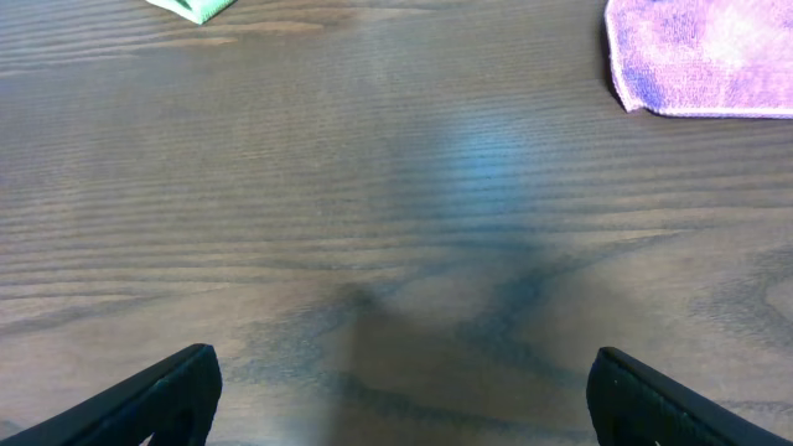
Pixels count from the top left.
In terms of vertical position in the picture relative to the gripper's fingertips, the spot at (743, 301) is further up.
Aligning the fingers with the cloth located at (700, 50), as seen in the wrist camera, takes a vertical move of 6 cm up.
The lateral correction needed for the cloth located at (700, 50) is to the right.
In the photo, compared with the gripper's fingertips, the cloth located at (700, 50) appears higher.
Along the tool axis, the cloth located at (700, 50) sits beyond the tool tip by 18 cm.
